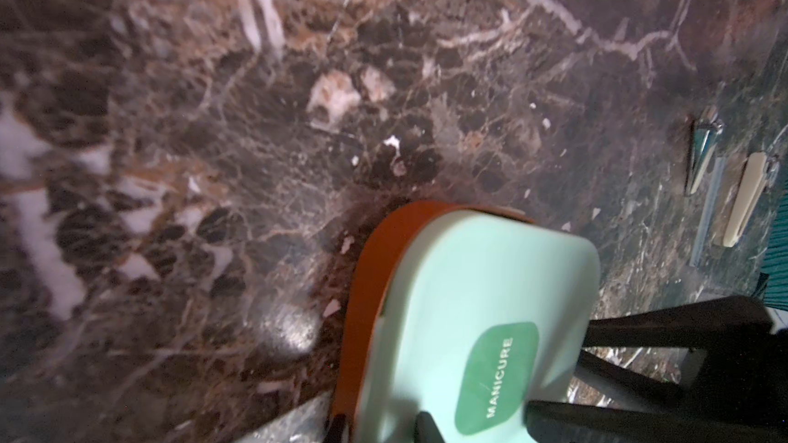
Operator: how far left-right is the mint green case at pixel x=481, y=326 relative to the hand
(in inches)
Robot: Right: 1.3 in.
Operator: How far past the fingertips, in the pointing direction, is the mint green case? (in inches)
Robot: 0.7 in.
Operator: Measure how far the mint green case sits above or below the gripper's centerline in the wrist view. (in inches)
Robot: Up: 0.9 in.
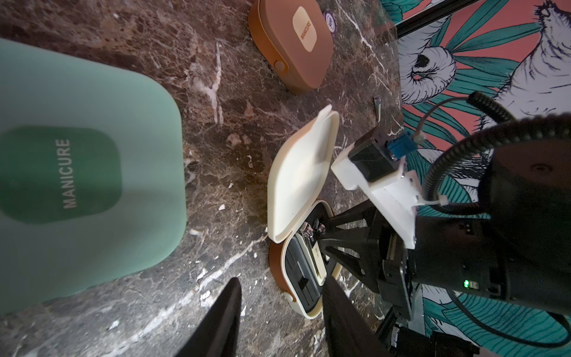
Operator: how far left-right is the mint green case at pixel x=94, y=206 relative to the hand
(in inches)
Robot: Left: 3.6 in.
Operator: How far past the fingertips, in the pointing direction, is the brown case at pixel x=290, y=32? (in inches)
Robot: 7.6 in.
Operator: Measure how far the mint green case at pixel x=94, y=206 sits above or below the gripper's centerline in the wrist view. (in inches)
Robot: Up: 1.2 in.
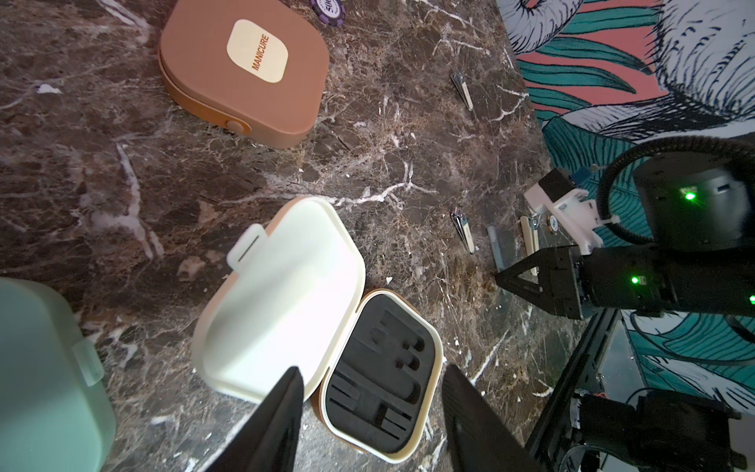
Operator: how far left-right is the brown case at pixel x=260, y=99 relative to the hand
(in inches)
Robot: Left: 3.1 in.
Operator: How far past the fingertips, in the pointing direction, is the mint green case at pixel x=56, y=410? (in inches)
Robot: 0.3 in.
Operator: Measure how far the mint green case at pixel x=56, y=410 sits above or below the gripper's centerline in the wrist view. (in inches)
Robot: Down: 1.2 in.
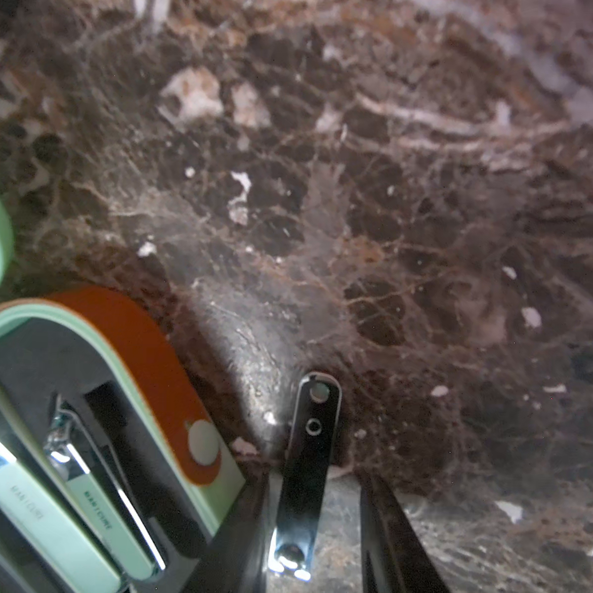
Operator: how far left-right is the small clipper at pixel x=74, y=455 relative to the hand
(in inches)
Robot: Left: 2.7 in.
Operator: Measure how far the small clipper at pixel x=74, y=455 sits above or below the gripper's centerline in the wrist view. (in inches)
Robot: Up: 0.3 in.
